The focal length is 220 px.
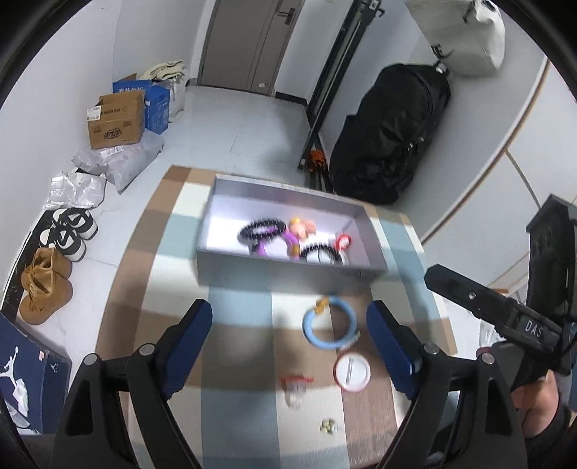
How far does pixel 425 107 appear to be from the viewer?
335 millimetres

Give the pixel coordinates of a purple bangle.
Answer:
(292, 241)

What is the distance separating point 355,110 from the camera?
2.893ft

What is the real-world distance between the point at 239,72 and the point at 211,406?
8.296 feet

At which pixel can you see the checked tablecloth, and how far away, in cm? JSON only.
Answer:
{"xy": [237, 397], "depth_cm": 14.8}

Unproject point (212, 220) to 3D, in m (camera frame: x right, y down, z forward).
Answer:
(-0.089, -0.031, 0.251)

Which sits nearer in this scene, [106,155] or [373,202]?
[373,202]

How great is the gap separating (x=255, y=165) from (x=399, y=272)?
37.88 inches

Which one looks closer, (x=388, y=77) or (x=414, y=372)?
(x=414, y=372)

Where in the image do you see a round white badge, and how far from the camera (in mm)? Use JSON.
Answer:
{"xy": [351, 371], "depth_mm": 186}

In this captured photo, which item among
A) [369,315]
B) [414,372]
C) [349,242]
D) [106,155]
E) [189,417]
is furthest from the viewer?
[106,155]

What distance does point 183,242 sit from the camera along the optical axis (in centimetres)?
22.3

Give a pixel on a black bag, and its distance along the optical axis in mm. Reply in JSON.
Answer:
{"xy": [389, 133], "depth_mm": 415}

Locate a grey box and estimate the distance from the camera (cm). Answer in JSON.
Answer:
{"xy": [281, 267], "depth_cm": 18.2}

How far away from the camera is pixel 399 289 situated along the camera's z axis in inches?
10.83

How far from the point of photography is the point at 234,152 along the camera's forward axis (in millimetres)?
1108

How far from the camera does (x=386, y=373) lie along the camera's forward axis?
0.194 meters

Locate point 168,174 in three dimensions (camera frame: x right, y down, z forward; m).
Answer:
(-0.173, -0.104, 0.279)

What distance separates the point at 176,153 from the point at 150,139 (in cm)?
17.3

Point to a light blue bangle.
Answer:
(329, 325)

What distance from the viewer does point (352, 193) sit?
1.868 feet

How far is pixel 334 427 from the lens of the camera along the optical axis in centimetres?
14.4

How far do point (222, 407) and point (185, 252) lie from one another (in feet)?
0.512
